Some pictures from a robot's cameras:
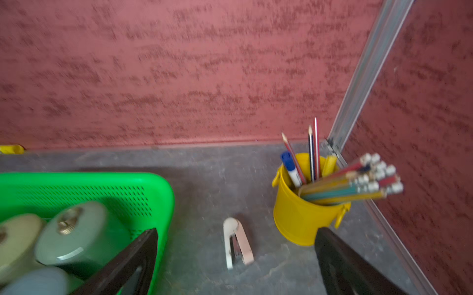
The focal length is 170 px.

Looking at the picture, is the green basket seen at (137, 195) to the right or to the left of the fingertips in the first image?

left

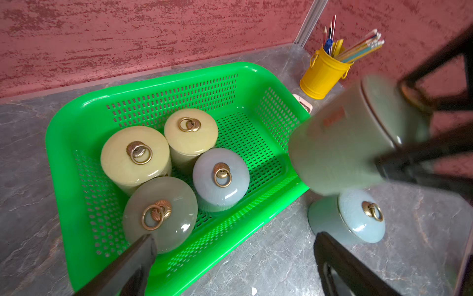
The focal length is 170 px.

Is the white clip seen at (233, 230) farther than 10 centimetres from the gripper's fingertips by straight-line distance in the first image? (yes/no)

Yes

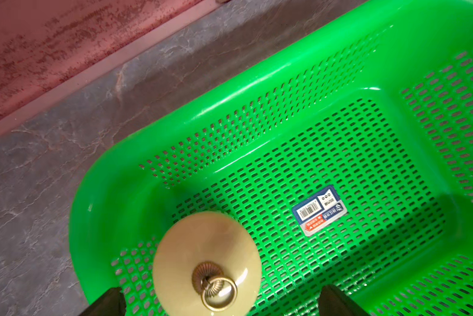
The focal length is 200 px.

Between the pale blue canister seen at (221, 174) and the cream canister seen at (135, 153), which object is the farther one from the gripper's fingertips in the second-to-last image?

cream canister

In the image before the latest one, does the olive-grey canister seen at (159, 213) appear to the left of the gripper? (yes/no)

Yes

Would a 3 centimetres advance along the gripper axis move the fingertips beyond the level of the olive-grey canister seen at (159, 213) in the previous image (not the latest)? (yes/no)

No

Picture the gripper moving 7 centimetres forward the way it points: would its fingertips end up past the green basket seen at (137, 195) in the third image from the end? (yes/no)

No

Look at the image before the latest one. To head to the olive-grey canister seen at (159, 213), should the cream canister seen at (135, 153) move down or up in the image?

down

